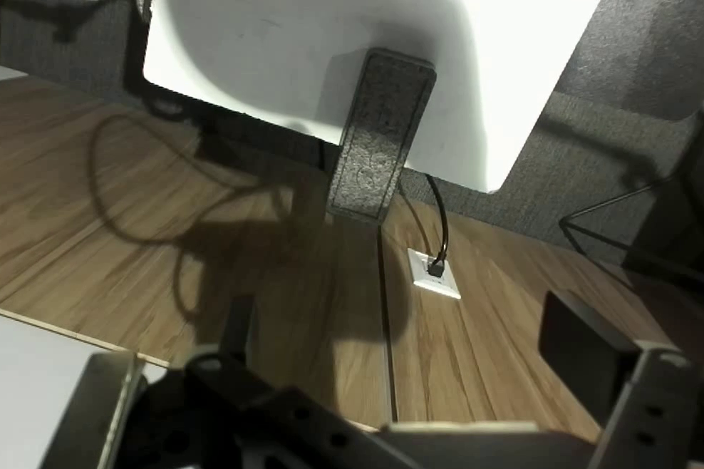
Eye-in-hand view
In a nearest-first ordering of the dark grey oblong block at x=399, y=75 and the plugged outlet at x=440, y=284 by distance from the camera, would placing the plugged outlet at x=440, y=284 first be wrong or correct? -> Wrong
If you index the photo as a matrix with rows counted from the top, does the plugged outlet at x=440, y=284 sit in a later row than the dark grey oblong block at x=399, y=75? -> Yes
